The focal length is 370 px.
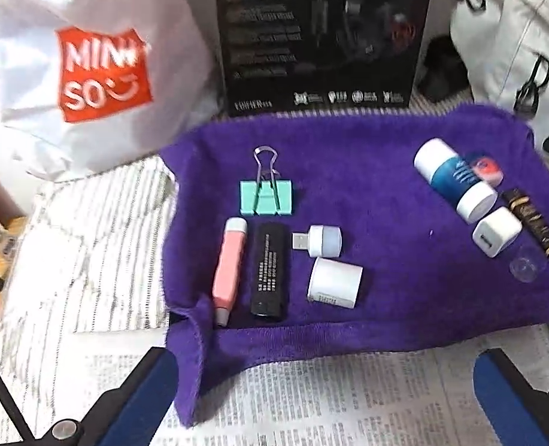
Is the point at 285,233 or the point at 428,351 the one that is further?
the point at 285,233

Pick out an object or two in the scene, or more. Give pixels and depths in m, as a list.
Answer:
- pink tube (228,267): 0.258 m
- black stick (269,272): 0.252 m
- white cap (334,284): 0.229 m
- clip (267,195): 0.296 m

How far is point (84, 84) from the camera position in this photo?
0.867 feet

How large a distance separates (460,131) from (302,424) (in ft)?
0.997

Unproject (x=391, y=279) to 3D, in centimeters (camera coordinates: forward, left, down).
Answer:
(25.4, -8.4, 4.1)

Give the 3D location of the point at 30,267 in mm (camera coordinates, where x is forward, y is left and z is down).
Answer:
(294, 235, 37)

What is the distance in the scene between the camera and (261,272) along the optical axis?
253mm

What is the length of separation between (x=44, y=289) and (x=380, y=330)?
27.9 centimetres

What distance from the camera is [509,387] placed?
0.245 ft

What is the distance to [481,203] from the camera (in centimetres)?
25.7

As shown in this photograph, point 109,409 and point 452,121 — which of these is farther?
point 452,121

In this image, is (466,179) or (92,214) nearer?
(466,179)

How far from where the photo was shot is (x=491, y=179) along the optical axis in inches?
11.58

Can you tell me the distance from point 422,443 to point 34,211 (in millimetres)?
416

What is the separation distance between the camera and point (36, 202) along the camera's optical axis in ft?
1.148

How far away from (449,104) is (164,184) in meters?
0.346

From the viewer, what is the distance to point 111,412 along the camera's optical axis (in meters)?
0.075

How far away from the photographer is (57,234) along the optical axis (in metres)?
0.316
